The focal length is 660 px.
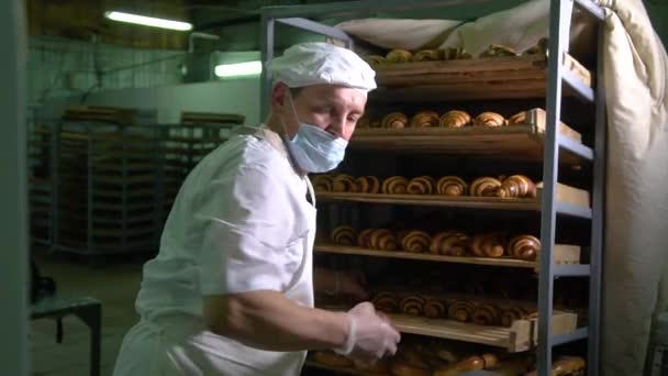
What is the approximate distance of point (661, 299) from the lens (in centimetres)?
265

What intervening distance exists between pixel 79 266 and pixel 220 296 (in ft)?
24.8

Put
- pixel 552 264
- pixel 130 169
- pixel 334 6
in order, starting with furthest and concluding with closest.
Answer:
pixel 130 169 > pixel 334 6 > pixel 552 264

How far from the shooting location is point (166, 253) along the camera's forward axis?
156 cm

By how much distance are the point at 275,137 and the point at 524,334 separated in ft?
3.77

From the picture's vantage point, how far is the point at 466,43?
9.15ft

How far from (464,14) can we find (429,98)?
4.43 ft

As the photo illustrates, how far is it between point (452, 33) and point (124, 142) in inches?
236

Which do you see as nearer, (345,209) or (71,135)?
(345,209)

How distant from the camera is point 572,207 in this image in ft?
7.63

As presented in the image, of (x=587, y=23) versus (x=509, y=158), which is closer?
(x=587, y=23)

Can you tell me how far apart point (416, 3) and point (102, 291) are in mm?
5480

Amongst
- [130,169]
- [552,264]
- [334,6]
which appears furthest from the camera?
[130,169]

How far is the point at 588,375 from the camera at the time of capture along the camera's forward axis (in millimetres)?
2594

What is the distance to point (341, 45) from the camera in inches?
117

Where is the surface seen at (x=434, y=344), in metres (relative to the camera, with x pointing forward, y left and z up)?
(2.67, -0.41, -0.64)

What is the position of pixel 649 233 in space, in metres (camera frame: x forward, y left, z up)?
(2.50, -1.20, -0.17)

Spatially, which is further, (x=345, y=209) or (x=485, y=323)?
(x=345, y=209)

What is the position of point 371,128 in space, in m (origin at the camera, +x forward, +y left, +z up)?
(2.59, -0.15, 0.24)

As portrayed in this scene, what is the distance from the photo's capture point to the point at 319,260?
2.98 m

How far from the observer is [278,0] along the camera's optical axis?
7.73 metres

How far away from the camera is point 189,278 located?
1.48 m

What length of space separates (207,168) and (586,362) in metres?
1.88
